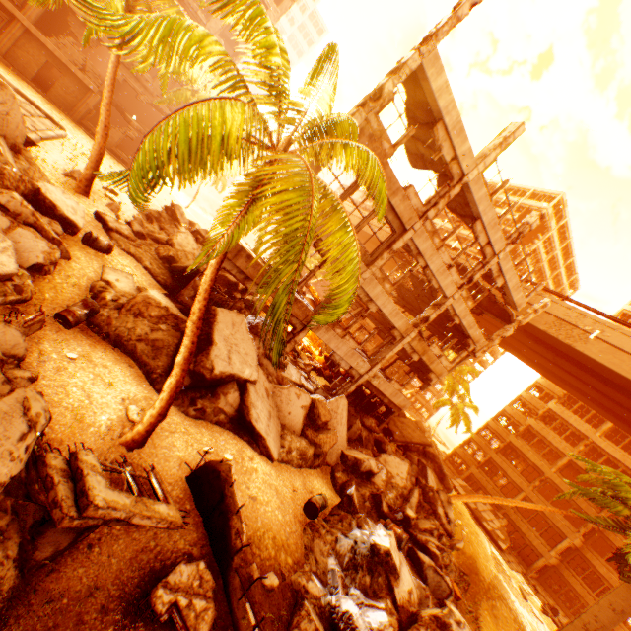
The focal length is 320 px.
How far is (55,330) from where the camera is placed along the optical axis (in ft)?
26.8

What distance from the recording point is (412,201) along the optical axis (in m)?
13.0

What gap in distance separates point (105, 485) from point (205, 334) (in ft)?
19.4

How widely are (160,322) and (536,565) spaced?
41667 millimetres

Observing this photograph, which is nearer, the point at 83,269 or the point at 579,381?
the point at 83,269

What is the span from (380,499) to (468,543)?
1639cm

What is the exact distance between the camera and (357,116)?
1048cm

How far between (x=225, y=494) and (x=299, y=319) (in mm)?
8104

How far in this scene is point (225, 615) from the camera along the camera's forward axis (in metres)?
5.76

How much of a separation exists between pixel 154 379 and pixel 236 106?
7511 mm

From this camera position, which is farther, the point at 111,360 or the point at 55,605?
the point at 111,360

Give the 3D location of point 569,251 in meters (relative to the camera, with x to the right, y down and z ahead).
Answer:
(46.47, -11.64, 57.75)

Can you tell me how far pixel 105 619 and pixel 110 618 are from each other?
80 millimetres

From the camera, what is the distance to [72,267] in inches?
385

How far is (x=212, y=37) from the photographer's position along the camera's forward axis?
533 cm

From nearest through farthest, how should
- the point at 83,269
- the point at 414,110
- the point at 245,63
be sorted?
1. the point at 245,63
2. the point at 83,269
3. the point at 414,110

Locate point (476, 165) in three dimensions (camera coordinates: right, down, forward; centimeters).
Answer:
(668, -623, 1308)

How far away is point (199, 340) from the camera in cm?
1051

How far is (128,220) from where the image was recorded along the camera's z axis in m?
15.6

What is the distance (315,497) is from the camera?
10203mm

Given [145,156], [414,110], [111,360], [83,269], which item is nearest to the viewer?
[145,156]

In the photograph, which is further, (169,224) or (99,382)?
(169,224)

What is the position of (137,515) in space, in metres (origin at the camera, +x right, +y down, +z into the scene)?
(-2.81, 3.15, 4.98)
